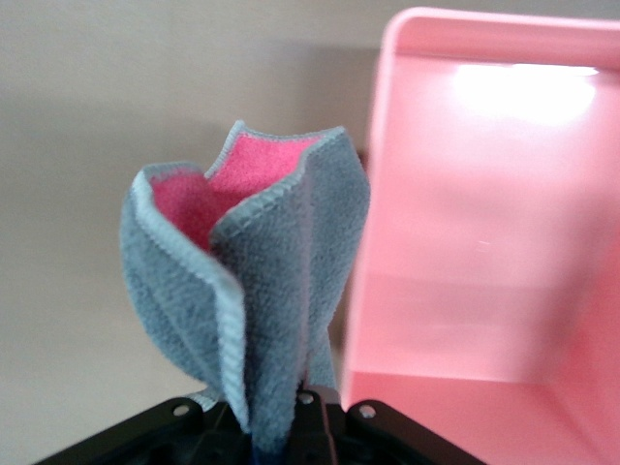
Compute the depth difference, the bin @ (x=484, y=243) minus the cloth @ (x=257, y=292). Depth difference is 22.7 cm.
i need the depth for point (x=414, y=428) That's 10.2 cm.
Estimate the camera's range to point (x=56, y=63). Looks like 28.7 cm.
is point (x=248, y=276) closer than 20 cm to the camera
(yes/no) yes
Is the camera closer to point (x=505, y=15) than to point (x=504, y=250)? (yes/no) yes
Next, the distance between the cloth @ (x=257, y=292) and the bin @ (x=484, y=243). About 28.1 cm apart.
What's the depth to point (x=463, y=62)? 27.5 cm, roughly.
